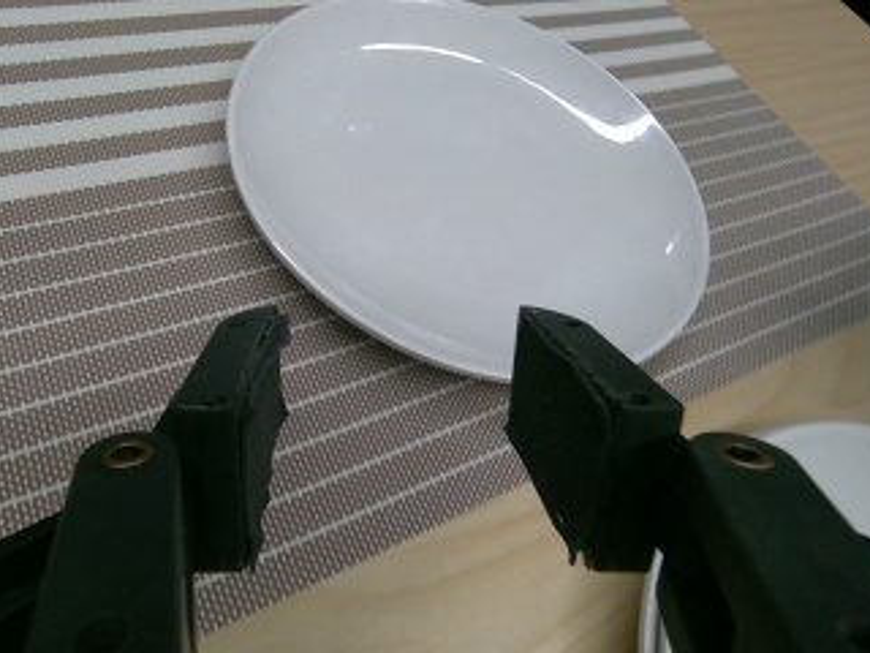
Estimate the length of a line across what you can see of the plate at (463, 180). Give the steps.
Actual span: about 19.8 cm
Opposite edges: (246, 61), (690, 315)
Span in pixels = sqrt((690 - 246)^2 + (315 - 61)^2) = 512 px
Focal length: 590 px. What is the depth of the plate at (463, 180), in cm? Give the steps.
Depth = focal length * actual span / span in pixels = 590 * 19.8 / 512 = 22.8 cm
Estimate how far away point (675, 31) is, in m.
0.36
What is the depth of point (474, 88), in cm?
27.8
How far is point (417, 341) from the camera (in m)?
0.19
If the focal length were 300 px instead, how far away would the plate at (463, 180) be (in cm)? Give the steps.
Depth = focal length * actual span / span in pixels = 300 * 19.8 / 512 = 11.6 cm
